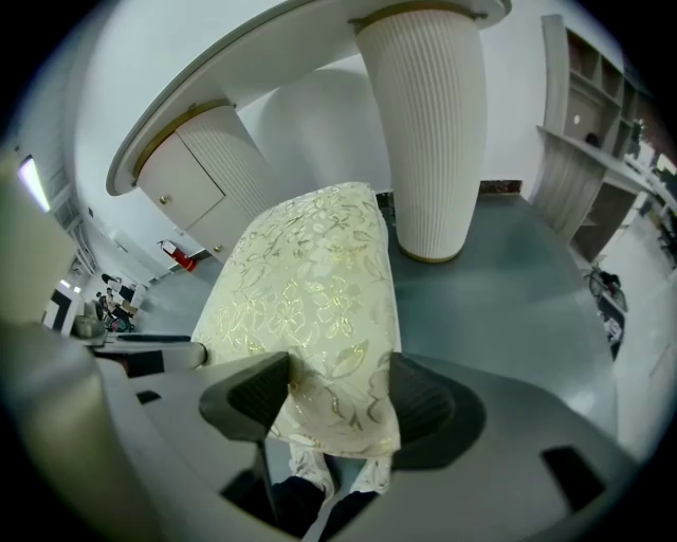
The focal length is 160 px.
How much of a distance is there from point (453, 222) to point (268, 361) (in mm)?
536

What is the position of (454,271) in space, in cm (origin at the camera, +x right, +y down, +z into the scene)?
(41.0, -0.3, 50.4)

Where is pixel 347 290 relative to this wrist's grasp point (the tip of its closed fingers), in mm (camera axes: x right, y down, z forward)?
(12, -40, 5)

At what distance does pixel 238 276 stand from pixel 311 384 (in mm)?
124

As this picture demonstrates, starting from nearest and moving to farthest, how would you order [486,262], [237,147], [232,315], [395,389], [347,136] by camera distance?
[395,389]
[232,315]
[237,147]
[486,262]
[347,136]

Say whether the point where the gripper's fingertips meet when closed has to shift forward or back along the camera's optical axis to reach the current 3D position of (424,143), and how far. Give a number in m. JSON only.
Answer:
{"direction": "forward", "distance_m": 0.160}

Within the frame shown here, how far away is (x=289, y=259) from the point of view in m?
0.14

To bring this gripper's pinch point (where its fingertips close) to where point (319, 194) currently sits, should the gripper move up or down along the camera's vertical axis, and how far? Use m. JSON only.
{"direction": "up", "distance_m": 0.146}

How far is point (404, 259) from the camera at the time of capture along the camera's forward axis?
592mm

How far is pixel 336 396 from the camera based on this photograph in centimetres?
8.1

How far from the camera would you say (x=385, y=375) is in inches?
3.28

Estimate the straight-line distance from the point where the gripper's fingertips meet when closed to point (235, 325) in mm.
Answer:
88

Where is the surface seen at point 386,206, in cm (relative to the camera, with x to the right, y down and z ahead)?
(25.2, -36.0, 82.1)

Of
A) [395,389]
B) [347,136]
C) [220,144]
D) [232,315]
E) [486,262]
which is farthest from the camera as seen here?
[347,136]

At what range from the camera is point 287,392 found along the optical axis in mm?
86

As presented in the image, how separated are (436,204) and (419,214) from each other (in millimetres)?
61

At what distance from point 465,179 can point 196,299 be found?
1754 millimetres

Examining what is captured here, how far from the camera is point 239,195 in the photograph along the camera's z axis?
383 millimetres

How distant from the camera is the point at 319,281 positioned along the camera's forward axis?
12.0cm

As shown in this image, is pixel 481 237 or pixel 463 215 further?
pixel 481 237

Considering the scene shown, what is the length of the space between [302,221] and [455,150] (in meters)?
0.37

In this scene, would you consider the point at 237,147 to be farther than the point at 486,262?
No

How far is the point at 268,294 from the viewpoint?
0.13m

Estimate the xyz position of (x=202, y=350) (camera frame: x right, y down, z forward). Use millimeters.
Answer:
(-144, 82, 125)

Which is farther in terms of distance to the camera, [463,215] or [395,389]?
[463,215]

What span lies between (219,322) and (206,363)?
0.05 m

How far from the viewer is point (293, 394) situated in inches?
3.44
